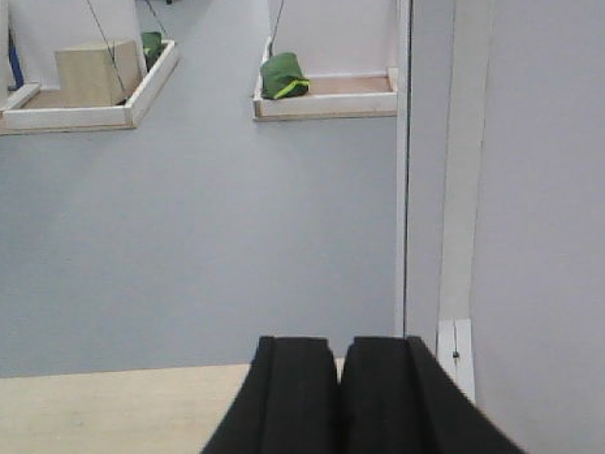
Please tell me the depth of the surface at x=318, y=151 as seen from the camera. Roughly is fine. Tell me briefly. Close to 252cm.
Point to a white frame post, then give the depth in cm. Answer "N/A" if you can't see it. x=445, y=128, 50cm
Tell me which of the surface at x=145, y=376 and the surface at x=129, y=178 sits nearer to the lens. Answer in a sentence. It's the surface at x=145, y=376.
